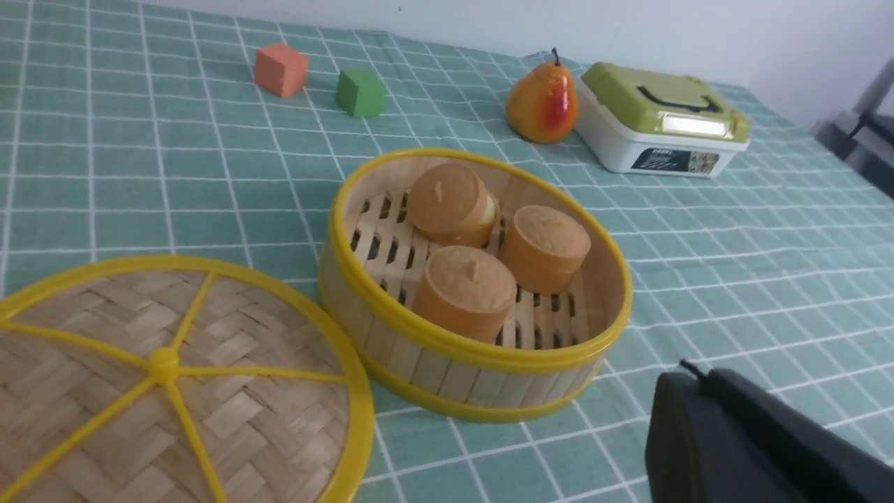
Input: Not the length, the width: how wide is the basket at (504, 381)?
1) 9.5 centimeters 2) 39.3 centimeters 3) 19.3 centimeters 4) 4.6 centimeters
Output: 3
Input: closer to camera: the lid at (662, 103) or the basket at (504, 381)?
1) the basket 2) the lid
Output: 1
